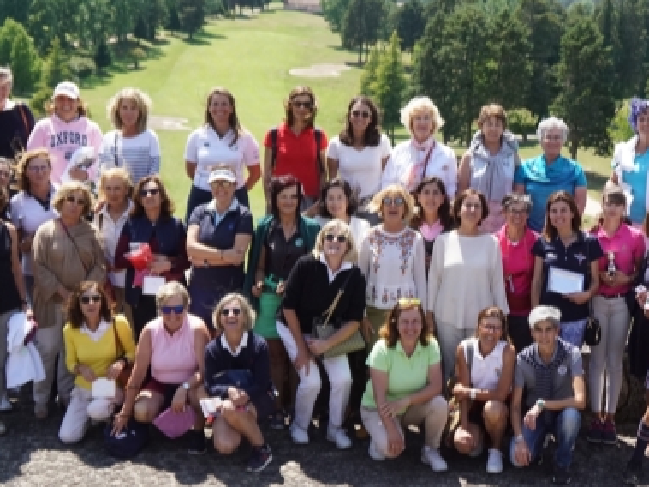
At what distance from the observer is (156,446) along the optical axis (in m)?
7.74

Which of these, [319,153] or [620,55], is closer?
[319,153]

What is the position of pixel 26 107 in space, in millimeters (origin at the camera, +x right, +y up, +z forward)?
(-2630, 1215, 9336)

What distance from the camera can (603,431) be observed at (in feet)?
25.2

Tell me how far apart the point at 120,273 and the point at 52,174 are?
1354 millimetres

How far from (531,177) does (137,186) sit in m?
3.13

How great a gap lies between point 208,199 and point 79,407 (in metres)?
2.05

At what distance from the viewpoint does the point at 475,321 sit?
7546 millimetres

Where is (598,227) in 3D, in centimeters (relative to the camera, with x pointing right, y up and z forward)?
(211, 12, 768)

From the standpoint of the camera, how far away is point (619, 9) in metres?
70.0

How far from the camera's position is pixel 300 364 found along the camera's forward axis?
7.68m

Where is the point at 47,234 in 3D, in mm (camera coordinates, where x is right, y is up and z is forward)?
(-2102, 77, 8042)

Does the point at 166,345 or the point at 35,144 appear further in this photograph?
the point at 35,144

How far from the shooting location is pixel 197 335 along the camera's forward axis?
7.67 metres

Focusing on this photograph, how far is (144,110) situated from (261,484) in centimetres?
348

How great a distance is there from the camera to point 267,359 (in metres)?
7.69

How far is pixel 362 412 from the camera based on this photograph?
25.0 feet

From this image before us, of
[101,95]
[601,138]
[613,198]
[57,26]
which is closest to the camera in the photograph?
[613,198]

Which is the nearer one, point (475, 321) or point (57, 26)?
point (475, 321)

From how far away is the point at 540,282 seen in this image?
751cm

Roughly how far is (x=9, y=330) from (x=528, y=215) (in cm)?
406

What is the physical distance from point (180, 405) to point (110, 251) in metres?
1.46

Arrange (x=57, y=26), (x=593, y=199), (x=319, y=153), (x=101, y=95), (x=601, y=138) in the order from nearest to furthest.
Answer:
(x=319, y=153)
(x=593, y=199)
(x=601, y=138)
(x=101, y=95)
(x=57, y=26)
